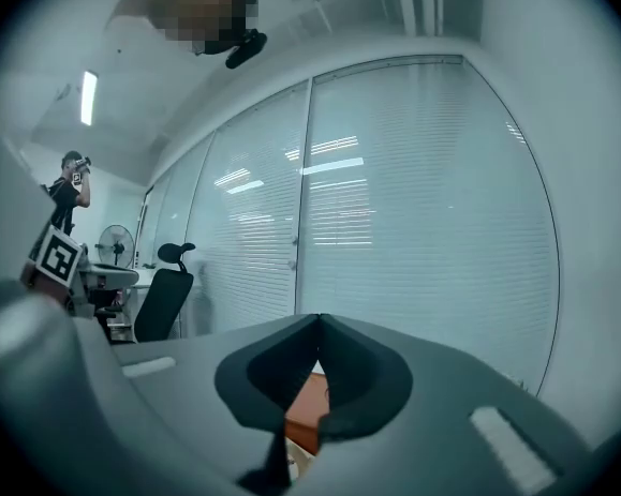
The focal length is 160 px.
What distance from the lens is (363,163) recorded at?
58.4 centimetres

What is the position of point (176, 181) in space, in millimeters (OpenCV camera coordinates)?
(-1567, -737, 1490)

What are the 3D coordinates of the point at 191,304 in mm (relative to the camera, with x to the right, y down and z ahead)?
(-894, 438, 1051)

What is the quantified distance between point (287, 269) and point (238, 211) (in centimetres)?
47.8

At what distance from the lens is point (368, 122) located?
585mm

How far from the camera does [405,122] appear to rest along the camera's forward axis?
506 mm

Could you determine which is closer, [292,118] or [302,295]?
[302,295]

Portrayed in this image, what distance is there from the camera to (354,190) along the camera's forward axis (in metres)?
0.59

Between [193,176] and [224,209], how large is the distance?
0.76 meters

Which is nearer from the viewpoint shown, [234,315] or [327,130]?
[327,130]

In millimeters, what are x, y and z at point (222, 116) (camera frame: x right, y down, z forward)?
(-905, -1299, 1218)

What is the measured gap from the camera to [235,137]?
104.0cm

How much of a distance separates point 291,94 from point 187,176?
1.28 m

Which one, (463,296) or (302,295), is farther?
(302,295)

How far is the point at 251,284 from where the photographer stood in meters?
0.78

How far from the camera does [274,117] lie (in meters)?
0.87

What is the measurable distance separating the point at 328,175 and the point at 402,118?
1.400 feet

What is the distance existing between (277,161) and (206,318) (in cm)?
108.3

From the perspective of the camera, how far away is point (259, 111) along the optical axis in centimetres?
96.3

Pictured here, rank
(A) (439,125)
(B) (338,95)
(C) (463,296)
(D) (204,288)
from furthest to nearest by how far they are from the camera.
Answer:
(D) (204,288) → (B) (338,95) → (A) (439,125) → (C) (463,296)

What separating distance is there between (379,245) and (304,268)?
0.31m

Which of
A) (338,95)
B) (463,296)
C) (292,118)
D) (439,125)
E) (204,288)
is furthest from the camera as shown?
(204,288)

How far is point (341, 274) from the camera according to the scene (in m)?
0.59
